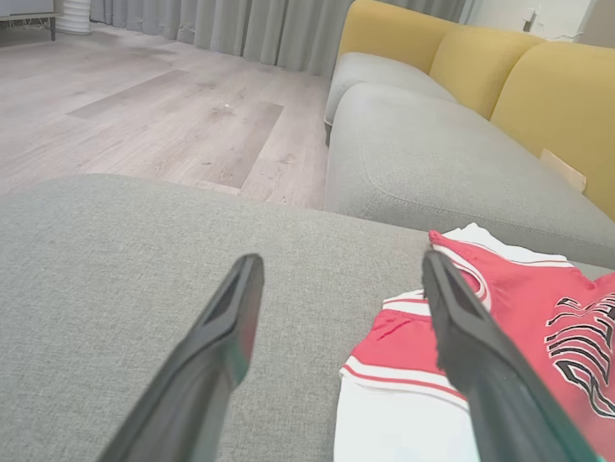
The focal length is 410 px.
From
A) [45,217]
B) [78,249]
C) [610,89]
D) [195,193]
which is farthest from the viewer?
[610,89]

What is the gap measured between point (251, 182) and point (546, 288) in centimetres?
111.8

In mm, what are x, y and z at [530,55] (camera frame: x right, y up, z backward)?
(822, 649, -1431)

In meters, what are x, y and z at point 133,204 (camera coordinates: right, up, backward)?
(-0.169, 0.026, -0.416)

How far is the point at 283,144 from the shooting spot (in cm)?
180.5

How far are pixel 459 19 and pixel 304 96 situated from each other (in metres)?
1.697

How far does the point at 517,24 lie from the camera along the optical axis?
221.4cm

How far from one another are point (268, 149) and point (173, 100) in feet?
2.191

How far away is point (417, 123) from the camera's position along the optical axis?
1.037 metres

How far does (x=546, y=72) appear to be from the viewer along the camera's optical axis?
1.259 m

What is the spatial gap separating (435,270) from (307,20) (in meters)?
3.828

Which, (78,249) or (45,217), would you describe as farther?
(45,217)

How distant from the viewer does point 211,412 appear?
0.236ft

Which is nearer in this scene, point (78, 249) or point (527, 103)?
point (78, 249)

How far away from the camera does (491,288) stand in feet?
1.129

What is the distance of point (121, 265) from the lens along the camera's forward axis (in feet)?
1.063

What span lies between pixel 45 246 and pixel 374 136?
72.9cm

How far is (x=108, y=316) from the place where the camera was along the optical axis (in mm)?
275

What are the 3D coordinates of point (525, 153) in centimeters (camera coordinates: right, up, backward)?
(60.0, 21.3, -107.5)

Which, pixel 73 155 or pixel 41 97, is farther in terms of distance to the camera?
pixel 41 97

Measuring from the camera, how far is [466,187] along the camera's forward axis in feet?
2.354

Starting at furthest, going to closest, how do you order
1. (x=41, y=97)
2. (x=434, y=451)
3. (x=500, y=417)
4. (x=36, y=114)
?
(x=41, y=97)
(x=36, y=114)
(x=434, y=451)
(x=500, y=417)

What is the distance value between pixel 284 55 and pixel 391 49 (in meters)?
1.228
